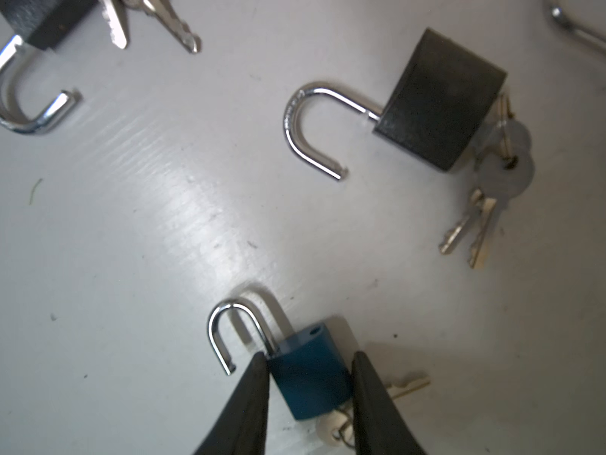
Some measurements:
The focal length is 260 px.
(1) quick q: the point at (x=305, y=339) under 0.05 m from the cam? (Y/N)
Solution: N
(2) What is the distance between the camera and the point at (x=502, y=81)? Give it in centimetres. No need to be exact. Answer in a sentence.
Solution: In camera coordinates, the point at (x=502, y=81) has a depth of 7 cm.
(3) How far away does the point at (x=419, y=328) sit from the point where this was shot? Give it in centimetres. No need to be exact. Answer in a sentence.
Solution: The z-distance from the camera to the point at (x=419, y=328) is 10 cm.
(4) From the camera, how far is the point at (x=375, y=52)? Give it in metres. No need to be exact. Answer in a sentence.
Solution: In camera coordinates, the point at (x=375, y=52) has a depth of 0.09 m.
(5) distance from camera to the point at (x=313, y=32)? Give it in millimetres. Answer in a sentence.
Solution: The point at (x=313, y=32) lies at roughly 89 mm from the camera.
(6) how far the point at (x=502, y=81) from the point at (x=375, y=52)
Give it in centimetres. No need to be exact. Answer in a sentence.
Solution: The distance from the point at (x=502, y=81) to the point at (x=375, y=52) is 4 cm.
